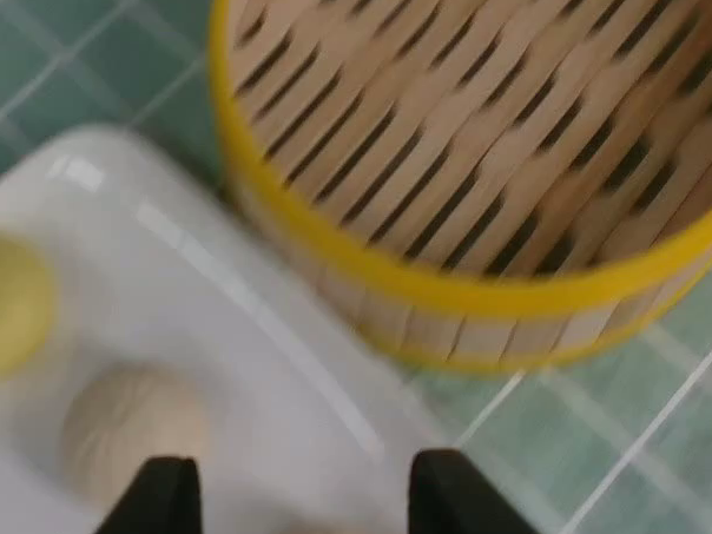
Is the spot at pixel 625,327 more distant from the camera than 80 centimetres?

no

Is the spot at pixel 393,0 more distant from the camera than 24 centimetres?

yes

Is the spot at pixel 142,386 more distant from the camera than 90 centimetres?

no

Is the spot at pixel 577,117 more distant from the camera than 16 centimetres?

yes

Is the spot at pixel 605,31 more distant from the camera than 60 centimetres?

no

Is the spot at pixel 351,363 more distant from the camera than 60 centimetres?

no

